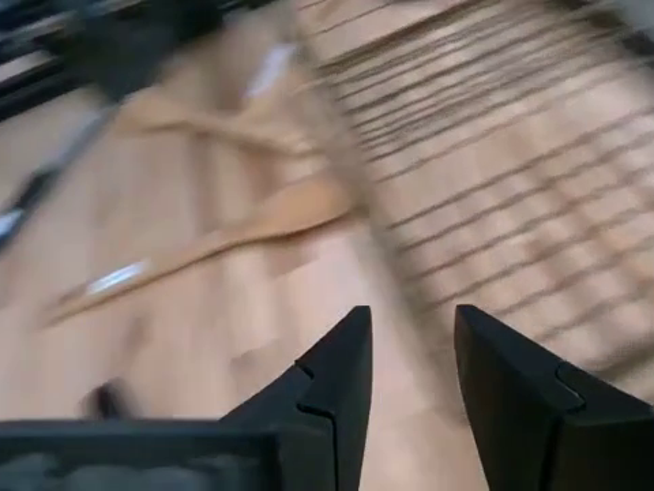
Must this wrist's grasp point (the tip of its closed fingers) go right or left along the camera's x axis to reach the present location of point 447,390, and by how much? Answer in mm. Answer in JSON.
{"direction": "right", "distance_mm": 50}

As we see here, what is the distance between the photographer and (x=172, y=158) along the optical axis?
483 millimetres

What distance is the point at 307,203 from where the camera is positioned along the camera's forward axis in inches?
14.70

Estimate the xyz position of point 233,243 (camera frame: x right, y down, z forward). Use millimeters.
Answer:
(-75, -2, 373)

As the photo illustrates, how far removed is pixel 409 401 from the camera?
0.263 m

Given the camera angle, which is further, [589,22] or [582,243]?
[589,22]

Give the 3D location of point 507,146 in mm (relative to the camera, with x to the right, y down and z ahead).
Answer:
(148, -81, 346)

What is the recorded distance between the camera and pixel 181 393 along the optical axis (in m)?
0.318

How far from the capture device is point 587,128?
12.97 inches

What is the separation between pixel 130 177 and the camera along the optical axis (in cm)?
48.8

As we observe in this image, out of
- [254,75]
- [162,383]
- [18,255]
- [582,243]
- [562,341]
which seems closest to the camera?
[562,341]

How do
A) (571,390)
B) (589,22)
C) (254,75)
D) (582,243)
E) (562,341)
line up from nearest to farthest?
(571,390), (562,341), (582,243), (589,22), (254,75)

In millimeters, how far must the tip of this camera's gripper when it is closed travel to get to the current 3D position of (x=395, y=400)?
177

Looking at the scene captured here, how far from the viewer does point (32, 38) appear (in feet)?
1.901

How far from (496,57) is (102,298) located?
0.414 m

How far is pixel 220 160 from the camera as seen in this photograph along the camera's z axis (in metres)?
0.456

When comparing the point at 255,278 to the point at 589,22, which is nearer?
the point at 255,278

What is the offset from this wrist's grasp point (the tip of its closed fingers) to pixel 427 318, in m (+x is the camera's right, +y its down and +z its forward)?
(0.044, 0.030, 0.182)

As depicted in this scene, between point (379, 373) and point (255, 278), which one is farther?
point (255, 278)

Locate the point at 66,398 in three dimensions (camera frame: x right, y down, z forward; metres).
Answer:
(-0.191, 0.113, 0.347)

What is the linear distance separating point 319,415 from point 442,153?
1.106 ft

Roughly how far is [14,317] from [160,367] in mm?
175

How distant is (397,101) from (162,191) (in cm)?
24.6

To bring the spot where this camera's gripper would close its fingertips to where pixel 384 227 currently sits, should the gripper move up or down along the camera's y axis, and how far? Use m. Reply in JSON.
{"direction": "up", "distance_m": 0.033}

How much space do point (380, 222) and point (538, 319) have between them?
13.8 cm

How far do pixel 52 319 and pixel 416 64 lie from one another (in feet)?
1.331

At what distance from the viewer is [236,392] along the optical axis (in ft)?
1.000
